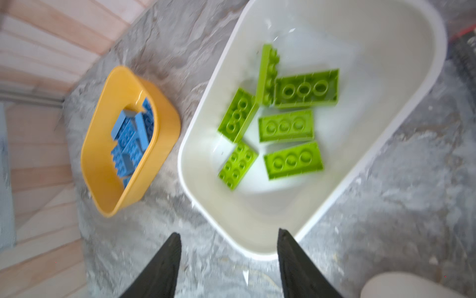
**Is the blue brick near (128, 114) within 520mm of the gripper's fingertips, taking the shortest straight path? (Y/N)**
Y.

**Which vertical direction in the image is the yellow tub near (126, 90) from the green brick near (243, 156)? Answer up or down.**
Up.

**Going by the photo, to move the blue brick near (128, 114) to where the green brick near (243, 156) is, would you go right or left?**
Right.

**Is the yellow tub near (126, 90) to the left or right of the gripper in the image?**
Left.

